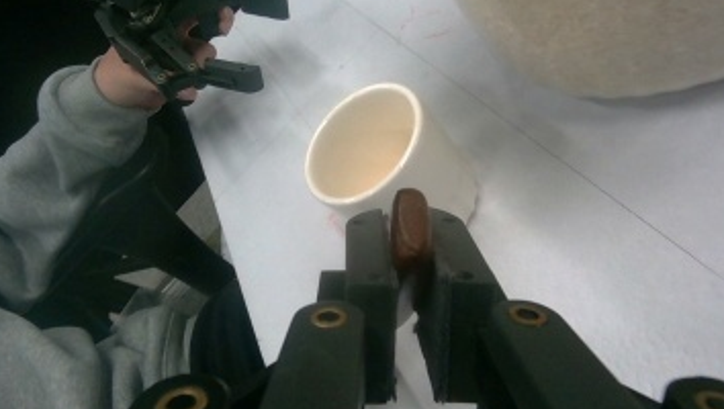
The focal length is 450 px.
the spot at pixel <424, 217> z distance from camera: 9 cm.
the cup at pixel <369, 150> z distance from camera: 24 cm.
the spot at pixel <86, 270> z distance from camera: 52 cm.
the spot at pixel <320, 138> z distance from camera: 22 cm.
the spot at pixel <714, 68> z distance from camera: 17 cm.
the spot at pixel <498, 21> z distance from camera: 18 cm.
